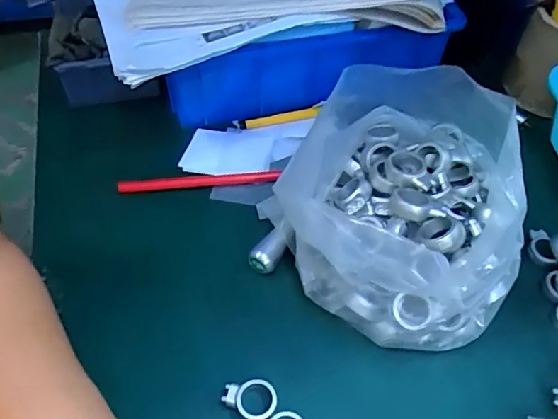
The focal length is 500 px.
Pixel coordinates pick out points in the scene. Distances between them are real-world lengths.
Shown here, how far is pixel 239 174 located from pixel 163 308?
136 mm

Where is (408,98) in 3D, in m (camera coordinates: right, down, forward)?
(0.097, -0.083, 0.373)

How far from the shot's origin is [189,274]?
14.94 inches

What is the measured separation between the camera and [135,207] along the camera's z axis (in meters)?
0.441

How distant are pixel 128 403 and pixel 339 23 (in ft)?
1.115

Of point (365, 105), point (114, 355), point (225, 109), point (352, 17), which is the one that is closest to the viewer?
point (114, 355)

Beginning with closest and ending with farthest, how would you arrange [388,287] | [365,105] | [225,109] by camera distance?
[388,287] < [365,105] < [225,109]

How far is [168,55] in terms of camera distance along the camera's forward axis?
0.405m

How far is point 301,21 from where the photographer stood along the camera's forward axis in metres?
0.417

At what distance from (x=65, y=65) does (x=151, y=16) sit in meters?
0.098

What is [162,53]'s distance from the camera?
41.1 cm

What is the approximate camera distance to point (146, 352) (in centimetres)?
34.5

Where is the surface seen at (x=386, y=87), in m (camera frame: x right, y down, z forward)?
(0.081, -0.091, 0.372)

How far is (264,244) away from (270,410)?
0.391ft

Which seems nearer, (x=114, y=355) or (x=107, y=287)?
(x=114, y=355)

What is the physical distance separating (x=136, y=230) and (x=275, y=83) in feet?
0.619

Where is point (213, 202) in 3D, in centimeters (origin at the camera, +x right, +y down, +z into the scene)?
(-5.6, -0.6, 42.6)

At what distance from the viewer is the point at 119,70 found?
0.390m

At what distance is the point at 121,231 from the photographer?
0.425 m

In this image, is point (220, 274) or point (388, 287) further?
point (220, 274)

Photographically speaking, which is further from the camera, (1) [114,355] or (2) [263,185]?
(2) [263,185]

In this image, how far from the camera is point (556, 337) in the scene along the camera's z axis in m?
0.352

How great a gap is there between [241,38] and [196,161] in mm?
118
